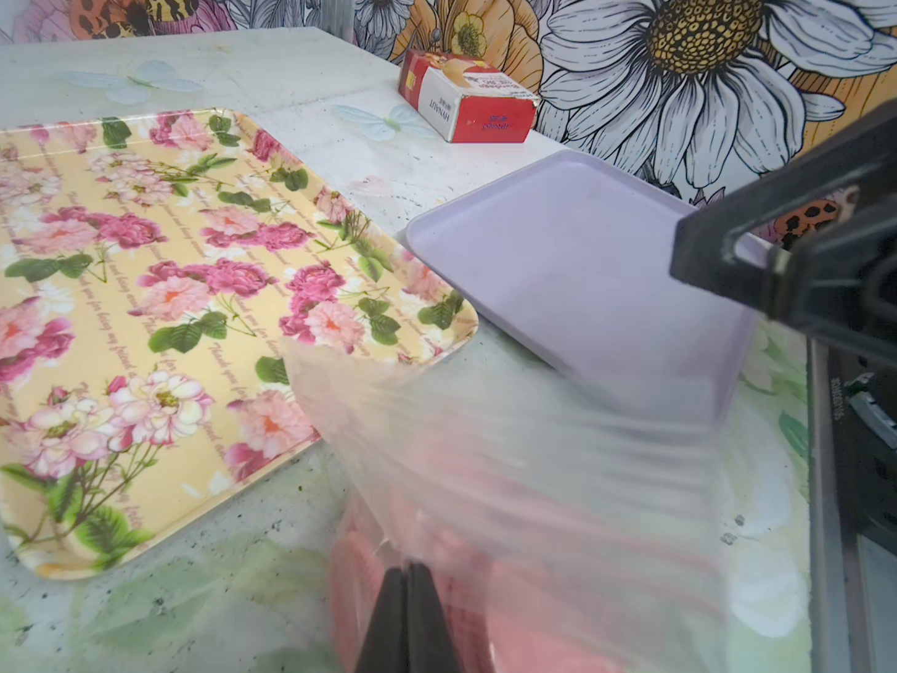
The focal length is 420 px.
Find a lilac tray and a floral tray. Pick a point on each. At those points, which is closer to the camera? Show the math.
Lilac tray: at (553, 245), depth: about 33.4 cm
Floral tray: at (129, 253), depth: about 23.3 cm
Comparison: 23.3 < 33.4
Closer to the camera: floral tray
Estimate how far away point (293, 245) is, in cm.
26.8
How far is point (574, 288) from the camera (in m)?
0.301
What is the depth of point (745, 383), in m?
0.271
